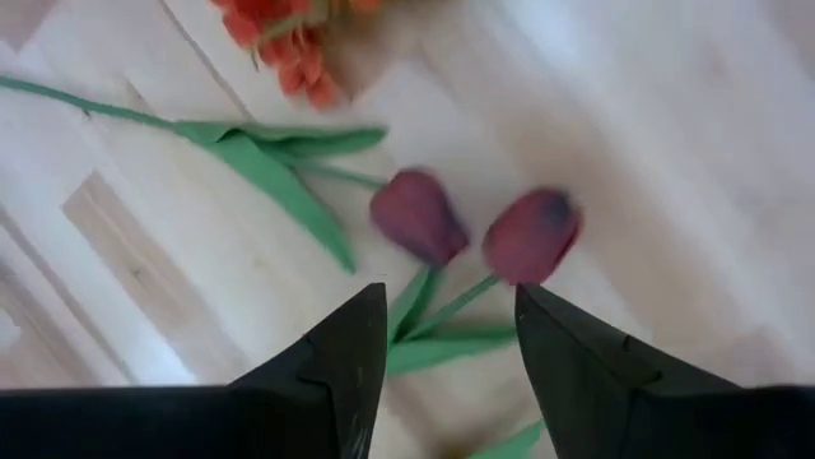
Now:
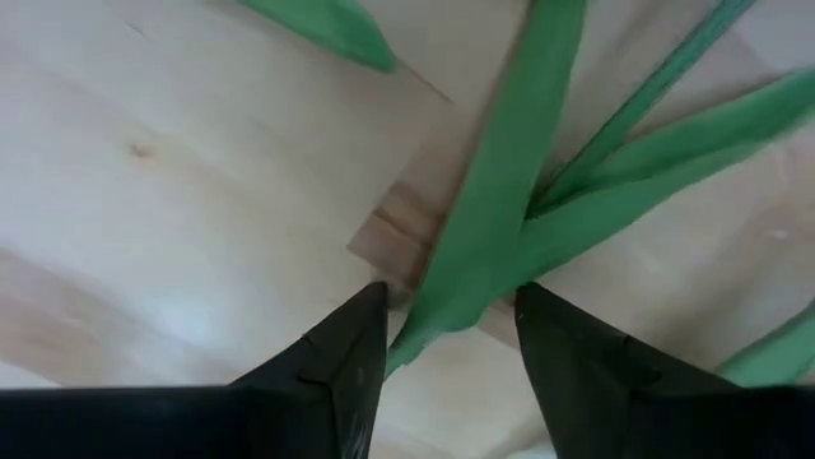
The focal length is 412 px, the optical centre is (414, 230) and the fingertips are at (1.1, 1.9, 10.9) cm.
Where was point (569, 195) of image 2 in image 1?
[416, 338]
